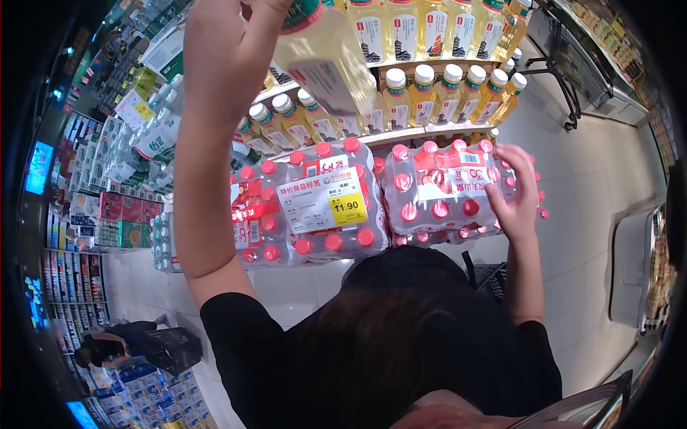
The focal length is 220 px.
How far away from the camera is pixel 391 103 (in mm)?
456

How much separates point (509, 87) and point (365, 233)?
1.764ft

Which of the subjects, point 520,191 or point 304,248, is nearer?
point 520,191

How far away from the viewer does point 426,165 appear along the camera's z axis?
38.5cm

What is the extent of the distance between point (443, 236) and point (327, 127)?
462 mm

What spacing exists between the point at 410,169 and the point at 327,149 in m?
0.167

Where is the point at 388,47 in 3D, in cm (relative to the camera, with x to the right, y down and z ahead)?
(7.6, -33.0, 33.0)

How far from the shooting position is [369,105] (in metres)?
0.228

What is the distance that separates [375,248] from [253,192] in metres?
0.279

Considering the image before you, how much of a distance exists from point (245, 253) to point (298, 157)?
23.2cm

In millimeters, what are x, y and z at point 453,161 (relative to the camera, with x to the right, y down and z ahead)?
(200, -105, 377)

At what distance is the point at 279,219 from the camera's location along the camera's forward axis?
0.439m

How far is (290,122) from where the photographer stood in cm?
47.3

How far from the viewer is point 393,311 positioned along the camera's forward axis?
23.4 centimetres

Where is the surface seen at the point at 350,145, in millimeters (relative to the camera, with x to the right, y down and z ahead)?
(3, -140, 415)

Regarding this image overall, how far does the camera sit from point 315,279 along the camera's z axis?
1.505m

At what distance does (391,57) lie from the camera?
0.350 m

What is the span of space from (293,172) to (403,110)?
0.967 ft

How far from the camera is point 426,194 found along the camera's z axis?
0.380 meters
